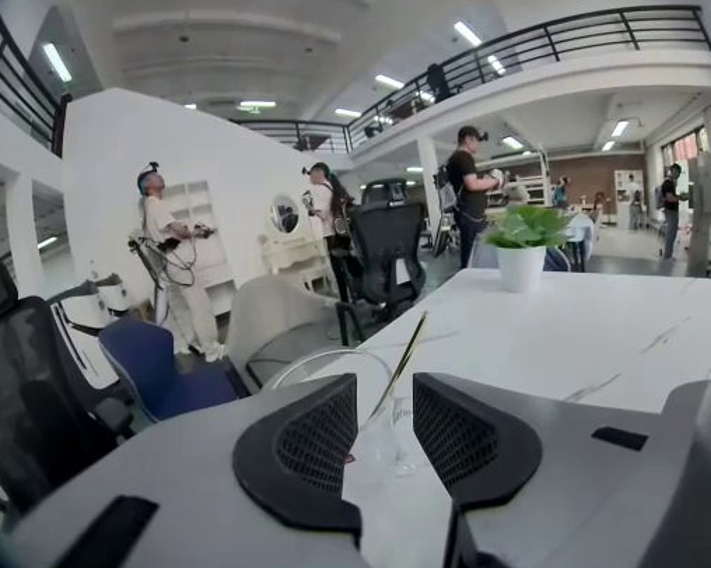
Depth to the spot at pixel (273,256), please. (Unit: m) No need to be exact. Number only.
2.7
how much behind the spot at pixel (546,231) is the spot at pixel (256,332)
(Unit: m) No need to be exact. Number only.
0.5
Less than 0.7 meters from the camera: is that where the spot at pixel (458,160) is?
no
